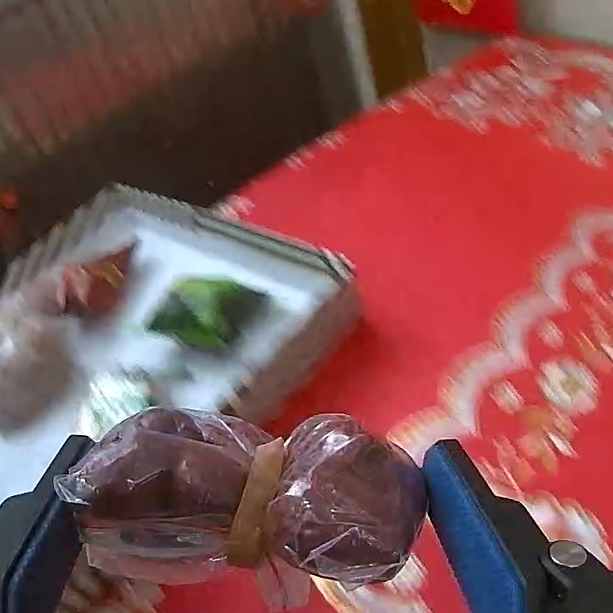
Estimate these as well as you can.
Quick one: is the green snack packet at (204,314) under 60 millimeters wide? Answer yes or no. yes
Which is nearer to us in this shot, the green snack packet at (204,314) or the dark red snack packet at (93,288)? the green snack packet
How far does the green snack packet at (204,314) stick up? roughly 33 millimeters
